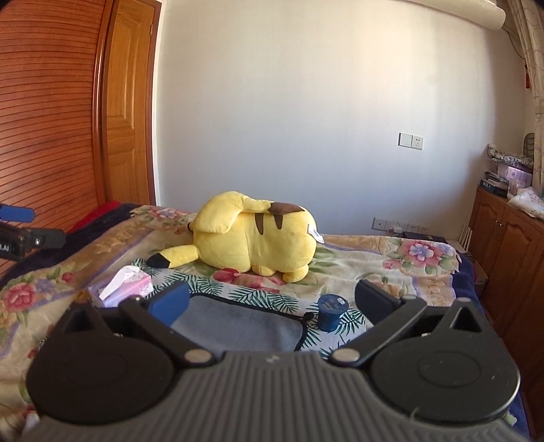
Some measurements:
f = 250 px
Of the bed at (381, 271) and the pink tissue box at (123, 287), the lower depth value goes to the pink tissue box.
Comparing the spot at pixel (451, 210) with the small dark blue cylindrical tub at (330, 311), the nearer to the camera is the small dark blue cylindrical tub at (330, 311).
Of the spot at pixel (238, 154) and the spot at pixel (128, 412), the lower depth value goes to the spot at pixel (128, 412).
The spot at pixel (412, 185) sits 1448 mm from the camera.
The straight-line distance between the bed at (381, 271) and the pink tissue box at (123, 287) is 745 mm.
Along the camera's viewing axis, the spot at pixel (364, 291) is 113 mm out.
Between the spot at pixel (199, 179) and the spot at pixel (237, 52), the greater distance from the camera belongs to the spot at pixel (199, 179).
